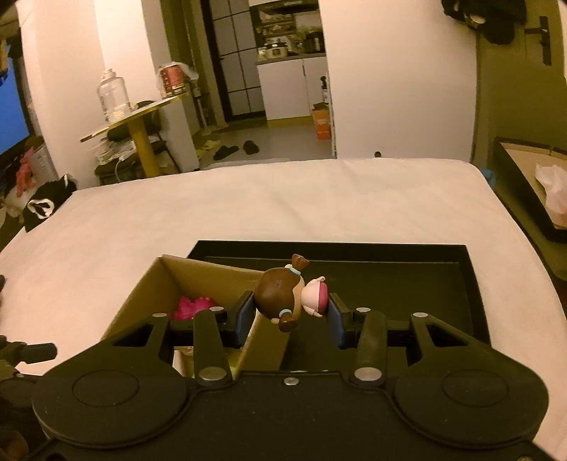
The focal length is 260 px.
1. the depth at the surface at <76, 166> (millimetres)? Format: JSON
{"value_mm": 1237}
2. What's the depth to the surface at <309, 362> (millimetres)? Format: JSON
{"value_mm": 258}
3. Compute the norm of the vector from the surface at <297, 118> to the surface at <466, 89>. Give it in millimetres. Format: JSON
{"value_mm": 1745}
